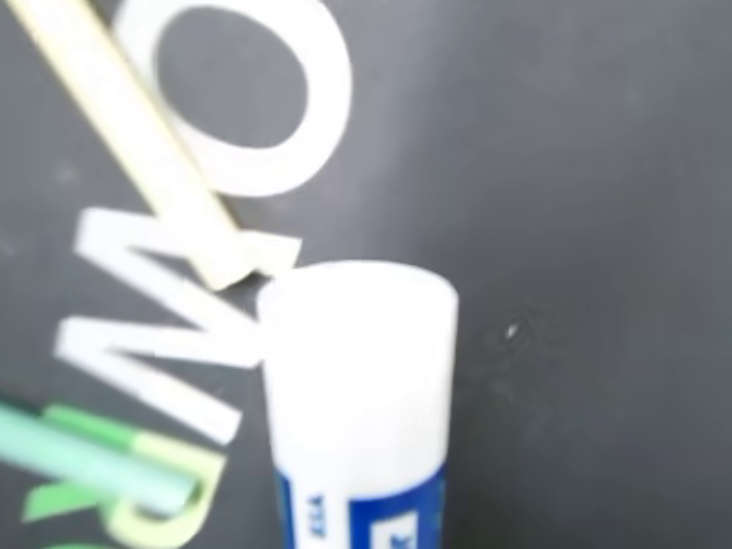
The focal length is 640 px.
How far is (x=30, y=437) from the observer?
0.132m

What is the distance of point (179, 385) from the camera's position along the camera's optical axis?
0.135 m

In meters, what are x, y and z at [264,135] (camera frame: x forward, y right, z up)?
(0.116, -0.018, 0.024)

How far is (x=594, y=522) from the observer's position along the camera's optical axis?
14.6 cm

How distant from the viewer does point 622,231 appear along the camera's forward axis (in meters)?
0.122

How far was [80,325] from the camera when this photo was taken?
131 millimetres

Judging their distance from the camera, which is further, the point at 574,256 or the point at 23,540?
the point at 23,540

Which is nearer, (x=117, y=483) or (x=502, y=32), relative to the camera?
(x=502, y=32)

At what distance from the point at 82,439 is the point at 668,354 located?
0.408ft

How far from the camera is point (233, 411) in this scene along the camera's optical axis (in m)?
0.137

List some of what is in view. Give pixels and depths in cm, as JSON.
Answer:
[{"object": "yellow stick", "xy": [80, 69], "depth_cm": 10.5}, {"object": "blue marker", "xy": [360, 494], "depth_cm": 8.1}]

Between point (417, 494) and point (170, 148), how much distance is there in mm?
71

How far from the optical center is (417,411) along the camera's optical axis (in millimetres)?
80

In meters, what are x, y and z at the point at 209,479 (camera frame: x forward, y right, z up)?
(0.144, -0.036, -0.047)

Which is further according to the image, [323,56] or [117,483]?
[117,483]

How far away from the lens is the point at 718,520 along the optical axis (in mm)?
146

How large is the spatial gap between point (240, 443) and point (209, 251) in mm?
48

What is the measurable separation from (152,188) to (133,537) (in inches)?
3.47
